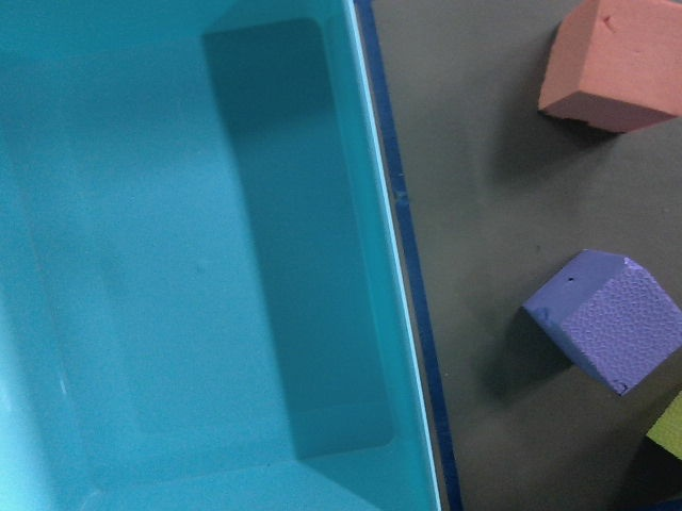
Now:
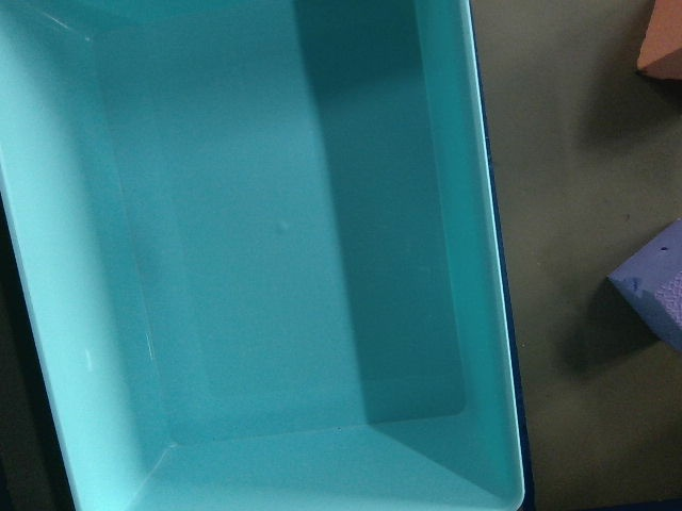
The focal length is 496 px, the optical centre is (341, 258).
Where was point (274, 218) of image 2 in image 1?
[195, 257]
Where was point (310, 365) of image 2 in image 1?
[236, 404]
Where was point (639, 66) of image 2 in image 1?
[541, 106]
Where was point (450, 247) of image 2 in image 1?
[370, 281]
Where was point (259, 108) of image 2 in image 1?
[176, 147]
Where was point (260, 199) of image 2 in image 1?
[180, 238]
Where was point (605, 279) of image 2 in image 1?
[520, 308]
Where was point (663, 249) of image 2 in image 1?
[570, 280]
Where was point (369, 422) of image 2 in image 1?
[298, 457]
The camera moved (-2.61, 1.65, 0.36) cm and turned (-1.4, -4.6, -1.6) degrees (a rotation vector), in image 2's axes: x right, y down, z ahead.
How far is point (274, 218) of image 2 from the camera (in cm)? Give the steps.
Same point in image 1: (195, 257)
Lens distortion: small
Corrected for the turn = (195, 257) rotated by (1.4, 4.6, 1.6) degrees = (238, 242)
Parallax in x = 238 - 274 = -36 px
Pixels from centre = 238 - 341 = -103 px
Depth = (focal length * move right - pixels from centre * move ahead) / parallax = (496 * (-2.61) - (-103) * 0.36) / (-36) = (-1294.56 - (-37.08)) / (-36) = -1257.48 / (-36) = 34.9 cm
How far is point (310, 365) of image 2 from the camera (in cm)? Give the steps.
Same point in image 1: (236, 404)
Lens distortion: small
Corrected for the turn = (236, 404) rotated by (1.4, 4.6, 1.6) degrees = (274, 387)
Parallax in x = 274 - 310 = -36 px
Pixels from centre = 274 - 341 = -67 px
Depth = (focal length * move right - pixels from centre * move ahead) / parallax = (496 * (-2.61) - (-67) * 0.36) / (-36) = (-1294.56 - (-24.12)) / (-36) = -1270.44 / (-36) = 35.3 cm
